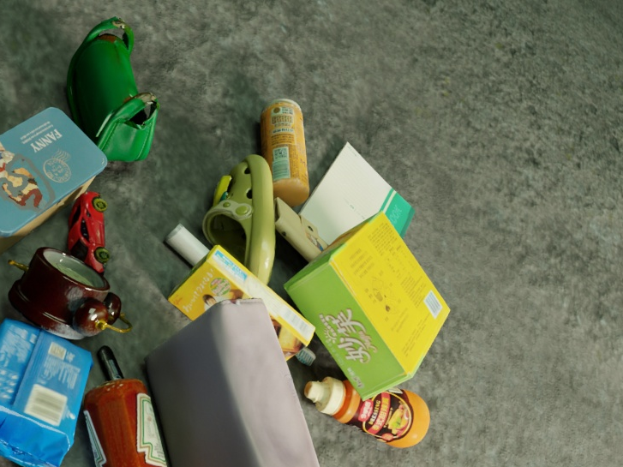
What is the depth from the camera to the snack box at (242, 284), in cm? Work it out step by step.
Opposite edges: (191, 270), (294, 356)
Actual span parallel to the image plane ≈ 14.2 cm
Span in the image = √((294 − 191)² + (356 − 270)²) = 134 px
Focal length ≈ 790 px
Depth = focal length × actual span / span in the image = 790 × 14.2 / 134 = 83.7 cm
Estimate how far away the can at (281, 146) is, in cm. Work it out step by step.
Opposite edges: (280, 98), (290, 206)
Actual span parallel to the image plane ≈ 14.2 cm
Span in the image = √((290 − 280)² + (206 − 98)²) = 108 px
Depth = focal length × actual span / span in the image = 790 × 14.2 / 108 = 103.9 cm
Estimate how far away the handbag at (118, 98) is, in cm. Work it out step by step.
Opposite edges: (92, 28), (139, 161)
Actual span parallel to the image plane ≈ 15.5 cm
Span in the image = √((139 − 92)² + (161 − 28)²) = 141 px
Depth = focal length × actual span / span in the image = 790 × 15.5 / 141 = 86.8 cm
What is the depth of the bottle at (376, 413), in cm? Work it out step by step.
Opposite edges: (306, 383), (424, 437)
Actual span parallel to the image plane ≈ 14.8 cm
Span in the image = √((424 − 306)² + (437 − 383)²) = 130 px
Depth = focal length × actual span / span in the image = 790 × 14.8 / 130 = 89.9 cm
